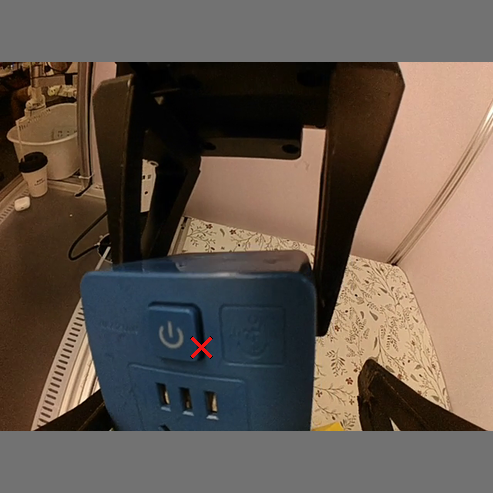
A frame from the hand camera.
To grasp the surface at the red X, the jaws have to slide left.
